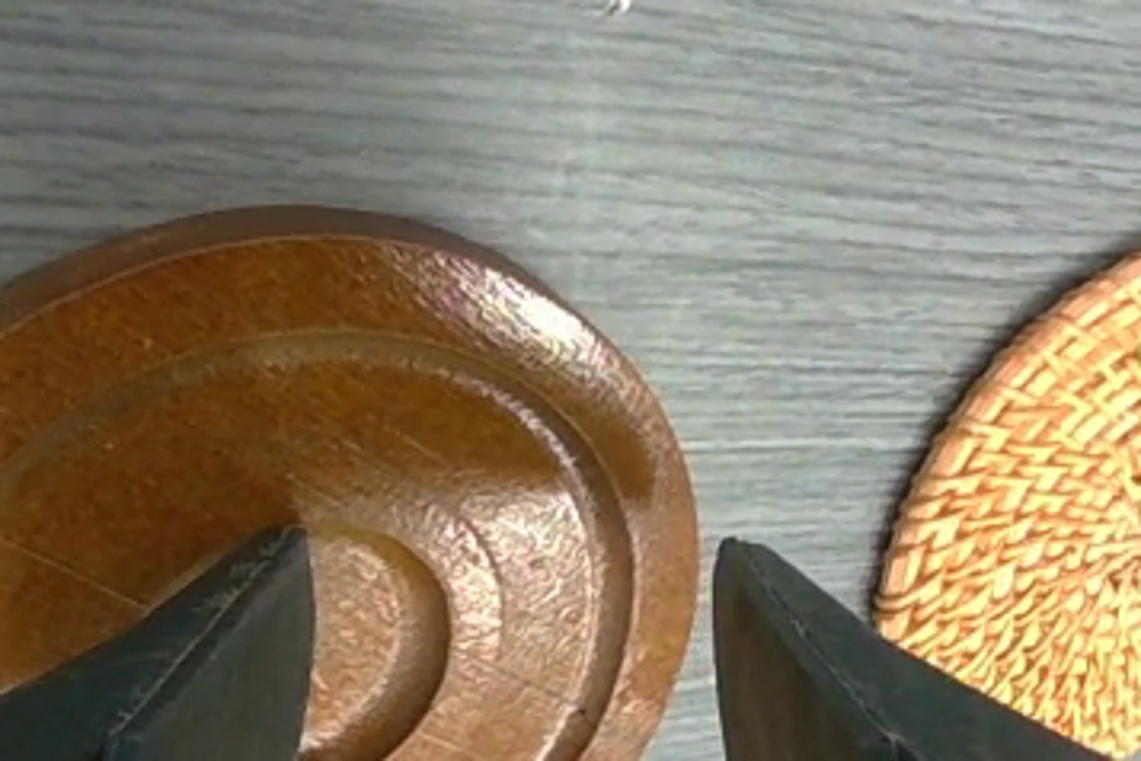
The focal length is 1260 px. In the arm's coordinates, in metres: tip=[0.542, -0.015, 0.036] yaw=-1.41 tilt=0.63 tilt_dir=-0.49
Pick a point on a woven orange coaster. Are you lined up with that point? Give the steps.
Woven orange coaster: pixel (1133, 481)
Spot straight below the gripper: (501, 543)
Error right in the image ~ 0.116 m
Error up in the image ~ -0.016 m, ignoring height (the point only appears above the landing spot because of the viewpoint)
Image right, in the arm's axes = (cos(yaw), sin(yaw)) = (cos(-1.41), sin(-1.41)) = (0.160, -0.987)
Image up, in the arm's axes = (-sin(yaw), cos(yaw)) = (0.987, 0.160)
Move = error right * image right + error up * image up = 0.116 * (0.160, -0.987) + (-0.016) * (0.987, 0.160) = (0.003, -0.117) m
New position = tip + move = (0.542, -0.015) + (0.003, -0.117) = (0.545, -0.132) m
Distance to move = sqrt(0.003**2 + (-0.117)**2) = 0.117 m
Lined up (within 0.02 m)? 0.117 >= 0.02, so no
